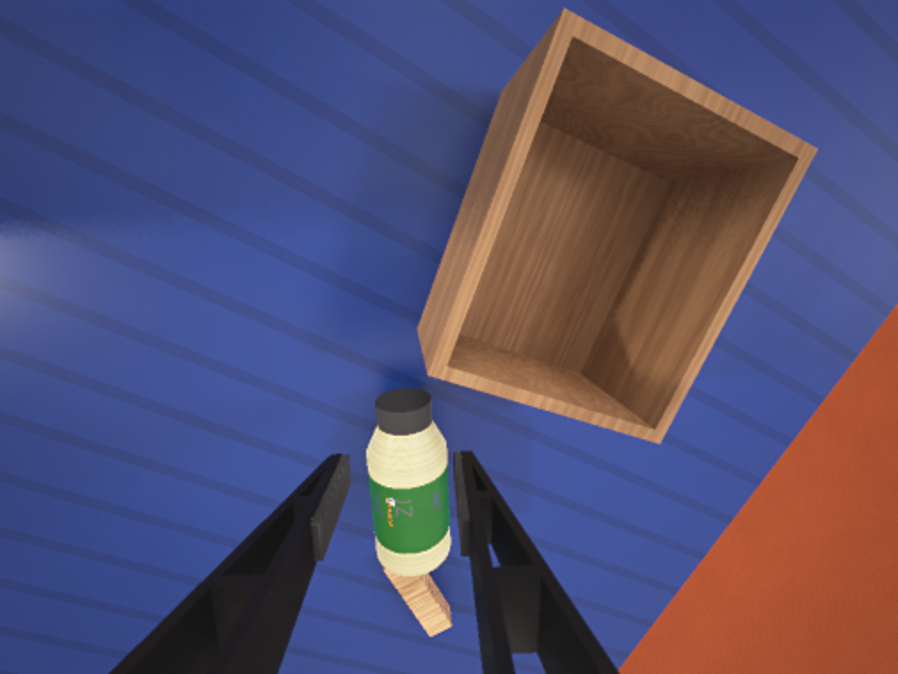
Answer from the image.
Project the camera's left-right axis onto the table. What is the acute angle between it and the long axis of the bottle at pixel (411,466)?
88 deg.
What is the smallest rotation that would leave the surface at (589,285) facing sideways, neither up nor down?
90 deg.
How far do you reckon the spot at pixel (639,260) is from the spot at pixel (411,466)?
0.169 meters.
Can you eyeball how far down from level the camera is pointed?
72 deg.
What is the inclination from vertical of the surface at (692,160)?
0 deg.
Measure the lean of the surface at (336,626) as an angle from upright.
90 deg.
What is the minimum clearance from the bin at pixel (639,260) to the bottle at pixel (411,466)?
0.028 meters.
